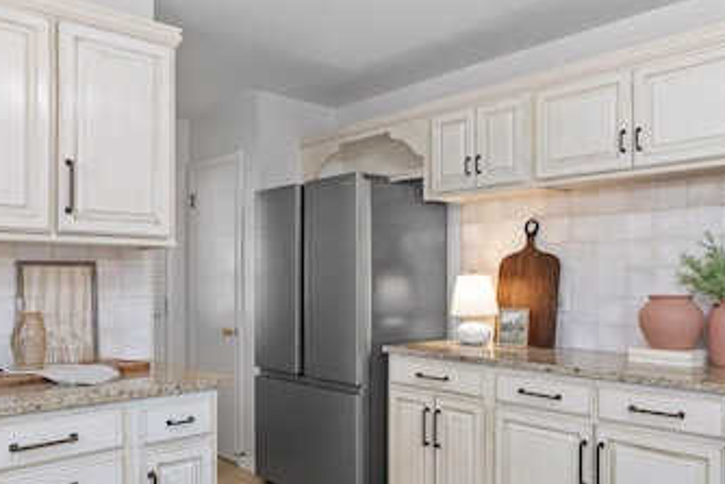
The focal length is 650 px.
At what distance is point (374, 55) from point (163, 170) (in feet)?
5.31

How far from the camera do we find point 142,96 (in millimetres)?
2448

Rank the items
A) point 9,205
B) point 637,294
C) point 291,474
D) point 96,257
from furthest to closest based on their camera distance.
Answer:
point 291,474
point 637,294
point 96,257
point 9,205

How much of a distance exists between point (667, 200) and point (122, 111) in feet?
7.81

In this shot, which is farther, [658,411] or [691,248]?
[691,248]

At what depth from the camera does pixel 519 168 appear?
3.18 meters

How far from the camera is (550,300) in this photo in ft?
11.0

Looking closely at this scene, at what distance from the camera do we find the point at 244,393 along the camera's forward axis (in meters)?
4.27

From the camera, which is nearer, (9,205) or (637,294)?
(9,205)

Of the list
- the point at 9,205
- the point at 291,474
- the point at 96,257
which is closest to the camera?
the point at 9,205

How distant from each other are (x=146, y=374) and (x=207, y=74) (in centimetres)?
217

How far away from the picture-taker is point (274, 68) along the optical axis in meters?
3.82

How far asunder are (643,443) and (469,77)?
228 centimetres

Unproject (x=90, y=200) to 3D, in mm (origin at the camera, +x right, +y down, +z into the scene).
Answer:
(-989, -147, 2301)

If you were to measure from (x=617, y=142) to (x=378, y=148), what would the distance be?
175 cm

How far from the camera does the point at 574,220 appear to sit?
336 cm

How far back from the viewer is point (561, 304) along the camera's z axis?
338 cm

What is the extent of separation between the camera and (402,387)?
330 cm

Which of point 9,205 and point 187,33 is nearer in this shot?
point 9,205

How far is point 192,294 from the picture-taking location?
15.5ft

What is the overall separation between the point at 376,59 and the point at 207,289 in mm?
2015

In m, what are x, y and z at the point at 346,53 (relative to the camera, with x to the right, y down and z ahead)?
(-0.10, -1.03, 3.61)

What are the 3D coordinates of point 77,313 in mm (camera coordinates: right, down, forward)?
(-1145, 288, 2520)
